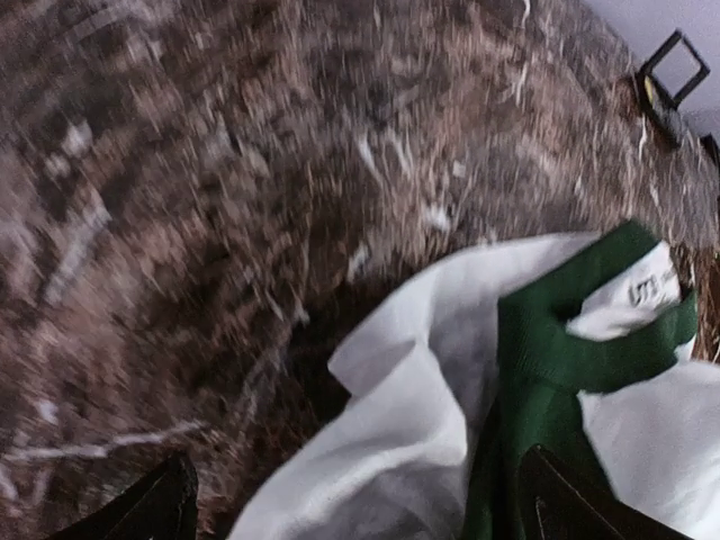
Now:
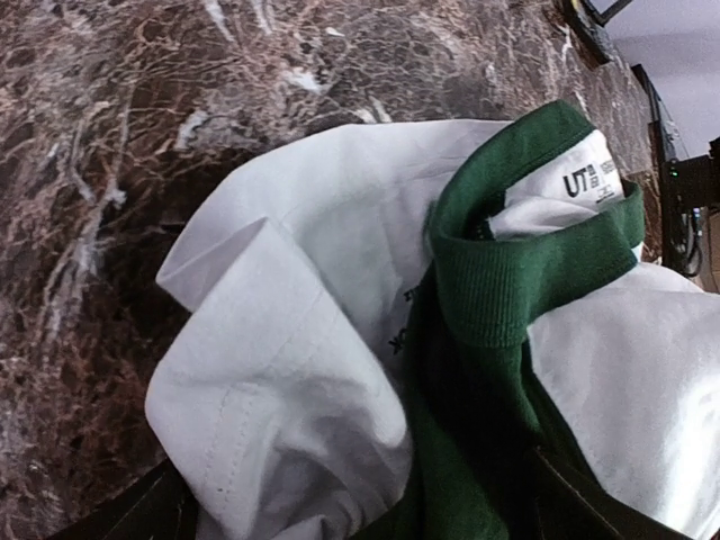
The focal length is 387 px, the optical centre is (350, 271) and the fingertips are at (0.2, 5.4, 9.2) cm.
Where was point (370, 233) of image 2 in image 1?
[480, 336]
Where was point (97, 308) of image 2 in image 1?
[286, 399]
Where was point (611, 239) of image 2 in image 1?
[658, 343]
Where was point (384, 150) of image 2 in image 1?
[494, 273]
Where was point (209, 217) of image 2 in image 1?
[370, 330]
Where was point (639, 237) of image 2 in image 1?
[690, 334]
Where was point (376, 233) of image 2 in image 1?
[484, 336]
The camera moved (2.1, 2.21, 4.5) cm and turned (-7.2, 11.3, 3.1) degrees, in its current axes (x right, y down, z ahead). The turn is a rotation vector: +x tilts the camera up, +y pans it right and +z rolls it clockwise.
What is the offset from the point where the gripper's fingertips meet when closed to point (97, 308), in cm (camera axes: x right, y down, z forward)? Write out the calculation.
In image 1: (286, 399)
Lens distortion: too large to triangulate
Depth ≈ 9.0 cm
Right of the camera ≈ -6.9 cm
Down from the camera ≈ 1.0 cm
From the fingertips = (right, down, depth) − fingertips = (-6.9, 1.0, 9.0) − (0.2, 5.4, 9.2) = (-7.1, -4.4, -0.2) cm
Between the fingers? no
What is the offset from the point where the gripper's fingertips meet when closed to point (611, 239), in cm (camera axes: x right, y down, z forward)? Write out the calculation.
In image 1: (658, 343)
Lens distortion: too large to triangulate
Depth ≈ 12.0 cm
Right of the camera ≈ 9.6 cm
Down from the camera ≈ -1.2 cm
From the fingertips = (right, down, depth) − fingertips = (9.6, -1.2, 12.0) − (0.2, 5.4, 9.2) = (9.4, -6.6, 2.8) cm
Between the fingers? no
